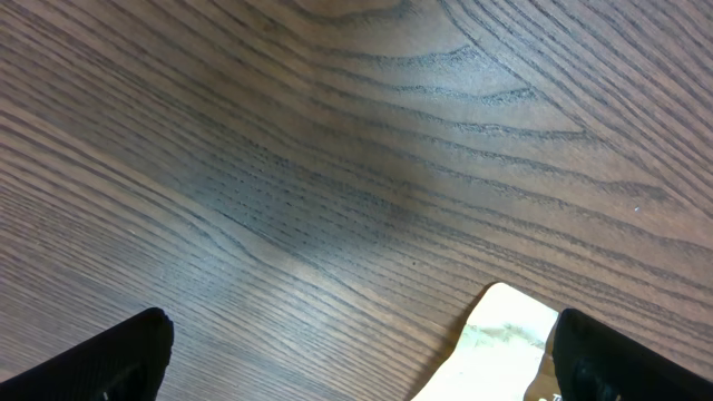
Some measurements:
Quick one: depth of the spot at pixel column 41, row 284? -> 0.192 m.
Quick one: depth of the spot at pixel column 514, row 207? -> 0.175 m.
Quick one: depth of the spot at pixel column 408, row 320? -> 0.201 m.
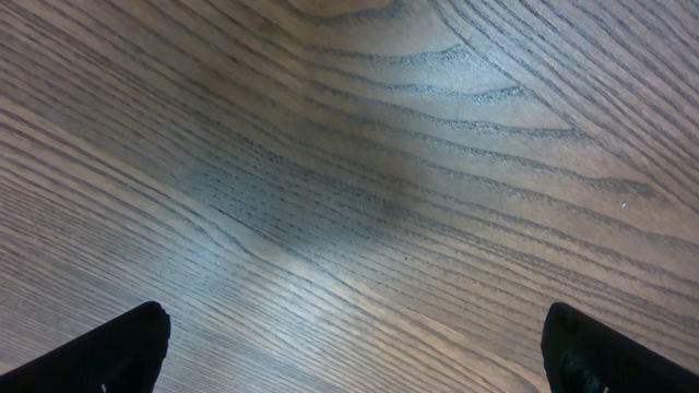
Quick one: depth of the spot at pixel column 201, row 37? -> 0.147 m.
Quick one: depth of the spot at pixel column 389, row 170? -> 0.169 m.
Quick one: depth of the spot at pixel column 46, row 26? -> 0.146 m.
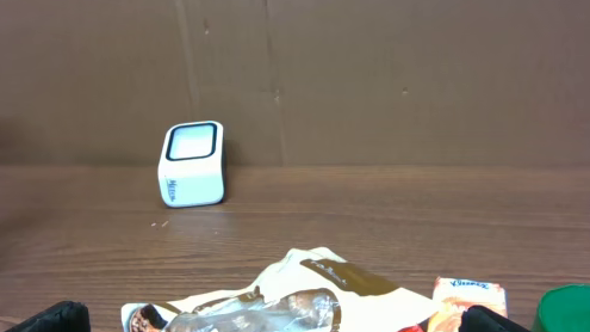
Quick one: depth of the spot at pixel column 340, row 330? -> 0.285 m.
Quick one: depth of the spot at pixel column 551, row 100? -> 0.540 m.
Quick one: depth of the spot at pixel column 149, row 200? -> 0.572 m.
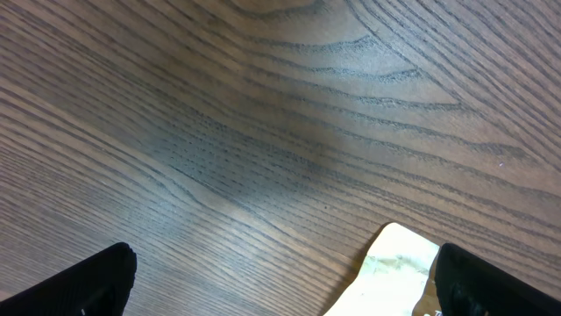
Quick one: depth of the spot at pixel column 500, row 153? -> 0.172 m.
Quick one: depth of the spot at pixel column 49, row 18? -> 0.145 m.
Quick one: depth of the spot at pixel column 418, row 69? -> 0.155 m.
